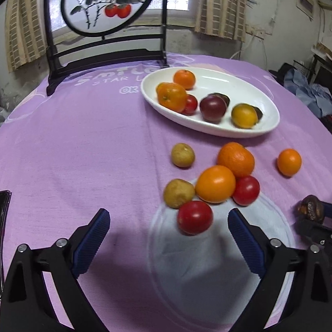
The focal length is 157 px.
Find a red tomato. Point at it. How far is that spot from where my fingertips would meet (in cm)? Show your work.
Where the fingertips would meet: pixel (168, 209), depth ≈ 13.1 cm
Red tomato: pixel (195, 217), depth ≈ 11.8 cm
Forward = object depth − fingertip depth = 11.8 − 13.1 = -1.3 cm
Right of the fingertips ≈ 2.1 cm
Down from the fingertips ≈ 0.4 cm
Straight-line distance = √(forward² + right² + down²) = √((-1.3)² + 2.1² + 0.4²) = 2.5 cm
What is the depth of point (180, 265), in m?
0.114
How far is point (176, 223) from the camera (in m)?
0.138
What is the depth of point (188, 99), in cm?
21.4
